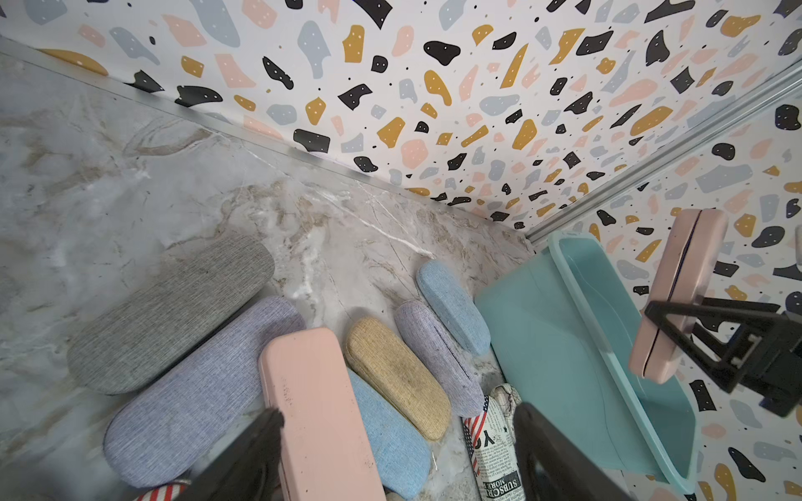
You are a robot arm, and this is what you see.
Question: Which way should the gripper drift, right or left, to bump into the grey fabric case near 135,341? Answer in JSON.
Answer: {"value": "left"}

Question: If you covered the right half of this photo with your hand, would most of the grey fabric case near 135,341 still be visible? Answer in JSON.
Answer: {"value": "yes"}

